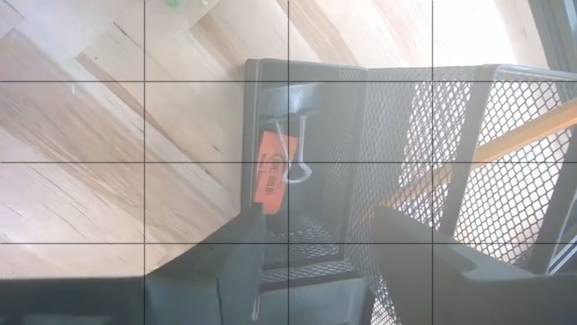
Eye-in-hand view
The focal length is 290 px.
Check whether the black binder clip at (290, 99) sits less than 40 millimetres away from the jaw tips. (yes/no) no
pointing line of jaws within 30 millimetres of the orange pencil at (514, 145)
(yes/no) no
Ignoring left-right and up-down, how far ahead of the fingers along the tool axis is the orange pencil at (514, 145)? 9 millimetres
